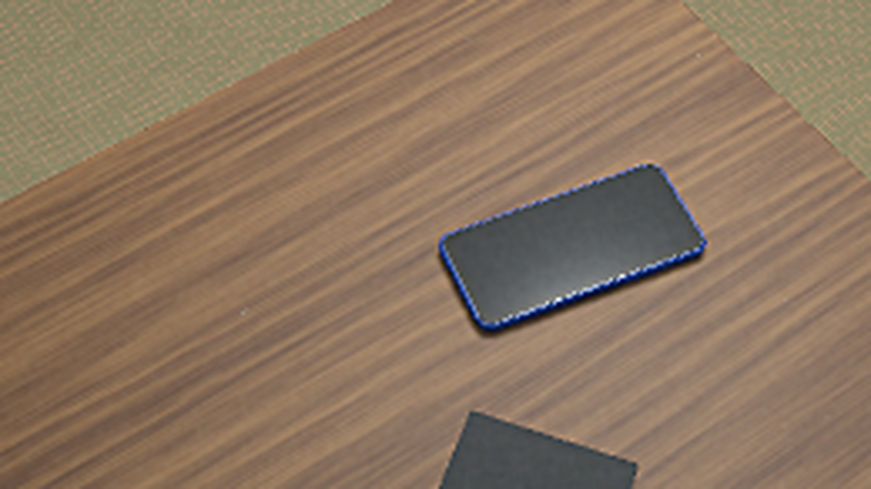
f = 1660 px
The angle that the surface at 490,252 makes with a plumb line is 90°.
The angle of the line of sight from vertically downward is 35°.
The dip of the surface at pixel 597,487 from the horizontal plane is 0°.
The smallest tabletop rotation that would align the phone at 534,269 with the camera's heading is 68°.
